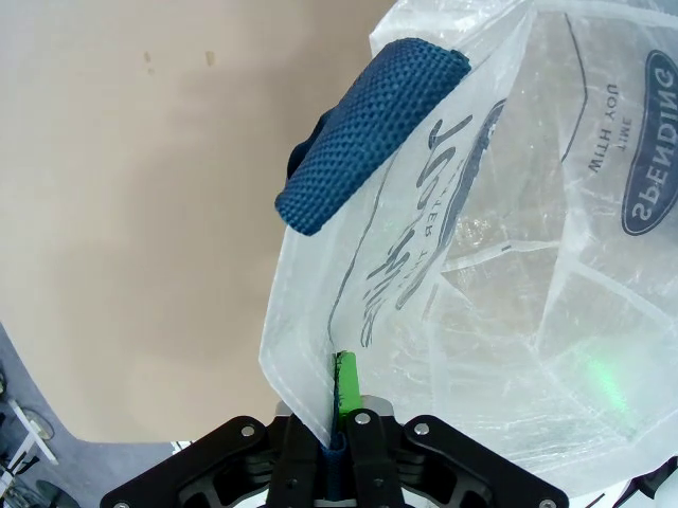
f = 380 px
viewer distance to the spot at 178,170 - 12 inches.
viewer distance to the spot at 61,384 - 15 inches.
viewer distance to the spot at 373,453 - 3 inches.
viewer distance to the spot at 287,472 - 3 inches.
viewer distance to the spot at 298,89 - 12 inches.
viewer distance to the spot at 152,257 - 13 inches.
